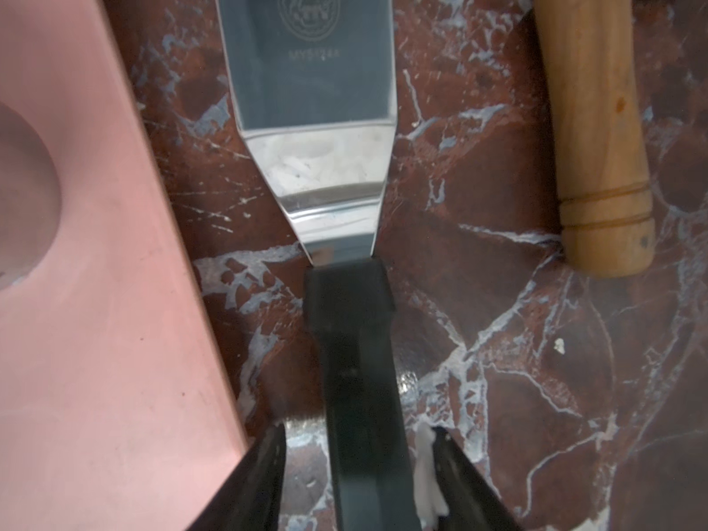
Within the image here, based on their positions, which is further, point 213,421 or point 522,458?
point 522,458

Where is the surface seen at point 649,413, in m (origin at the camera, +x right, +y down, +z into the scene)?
(0.149, 0.070, 0.151)

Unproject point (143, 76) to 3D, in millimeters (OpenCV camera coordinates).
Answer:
(-75, -63, 107)

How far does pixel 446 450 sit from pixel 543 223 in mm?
104

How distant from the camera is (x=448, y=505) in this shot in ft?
0.24

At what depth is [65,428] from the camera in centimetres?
10.6

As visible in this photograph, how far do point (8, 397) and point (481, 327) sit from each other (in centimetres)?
18.1

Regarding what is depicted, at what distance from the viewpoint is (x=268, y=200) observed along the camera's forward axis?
11.6 cm

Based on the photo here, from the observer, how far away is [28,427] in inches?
4.11

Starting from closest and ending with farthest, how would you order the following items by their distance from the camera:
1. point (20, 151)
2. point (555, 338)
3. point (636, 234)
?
point (20, 151) → point (636, 234) → point (555, 338)

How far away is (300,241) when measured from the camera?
117 mm

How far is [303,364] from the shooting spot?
0.398 ft

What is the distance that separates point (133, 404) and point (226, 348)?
0.04 meters

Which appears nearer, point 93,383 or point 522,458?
point 93,383

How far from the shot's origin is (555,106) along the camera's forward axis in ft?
0.39

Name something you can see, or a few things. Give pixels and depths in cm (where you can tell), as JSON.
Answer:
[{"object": "spatula", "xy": [351, 344]}, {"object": "wooden rolling pin", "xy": [594, 138], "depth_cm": 11.0}]

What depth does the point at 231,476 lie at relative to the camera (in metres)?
0.07

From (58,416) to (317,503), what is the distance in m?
0.10
